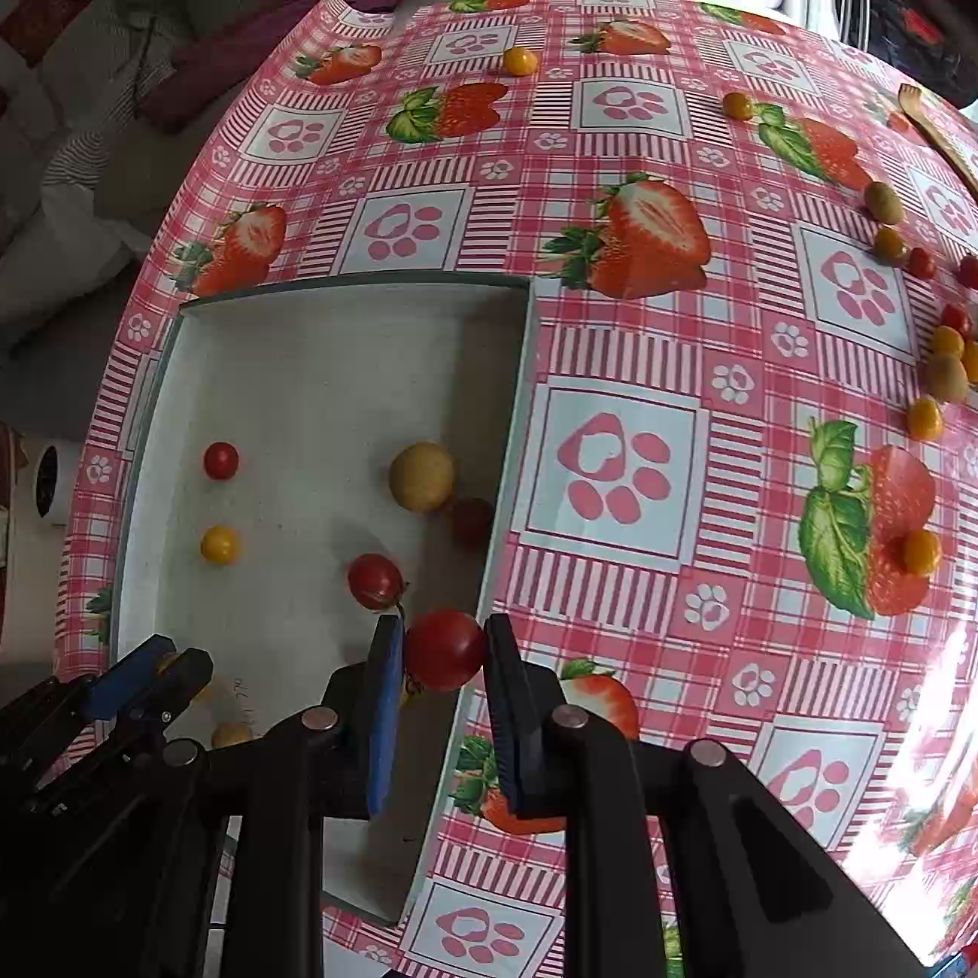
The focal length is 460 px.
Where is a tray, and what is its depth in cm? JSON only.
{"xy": [320, 378], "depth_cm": 22.6}
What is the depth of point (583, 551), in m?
0.180
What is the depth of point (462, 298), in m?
0.189
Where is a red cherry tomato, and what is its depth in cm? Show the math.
Location: (445, 643)
Edge pixels: (444, 608), (444, 690)
Size in pixels = 690 - 608 = 82 px
True size ≈ 2.3 cm
Distance = focal length · true size / size in pixels = 460 · 2.3 / 82 = 12.9 cm
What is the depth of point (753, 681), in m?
0.149
